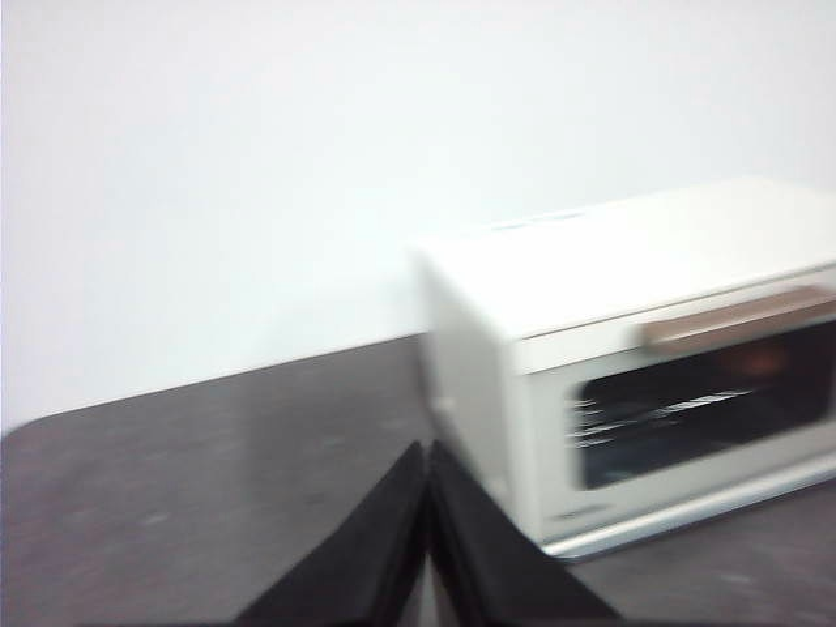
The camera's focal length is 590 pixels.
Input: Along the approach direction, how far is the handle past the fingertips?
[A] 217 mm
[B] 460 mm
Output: A
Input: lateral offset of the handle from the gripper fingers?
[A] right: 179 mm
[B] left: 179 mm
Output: A
